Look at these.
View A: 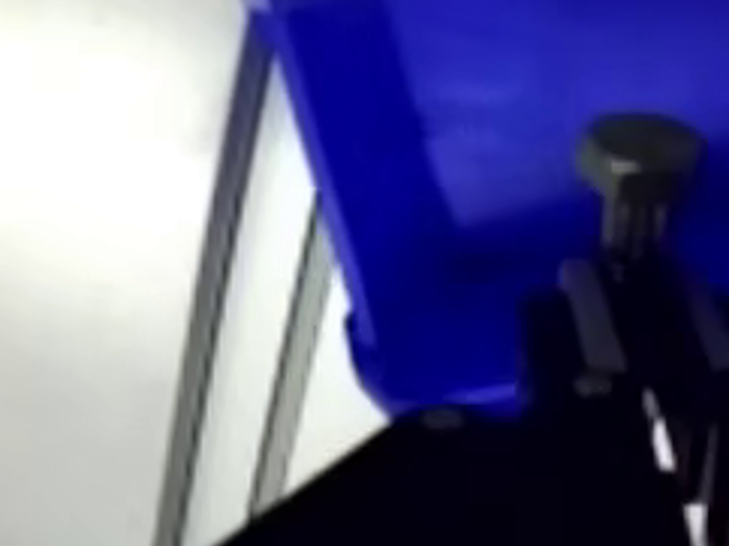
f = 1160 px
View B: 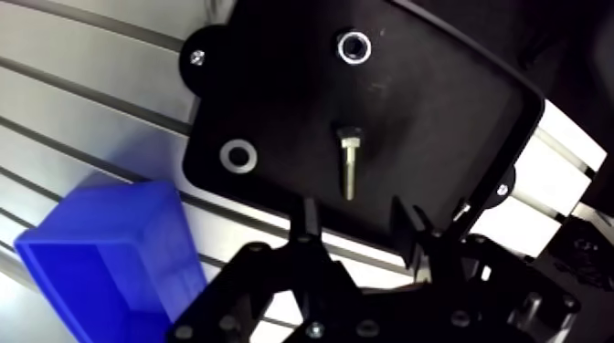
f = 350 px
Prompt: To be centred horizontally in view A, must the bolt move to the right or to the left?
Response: left

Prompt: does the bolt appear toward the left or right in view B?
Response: left

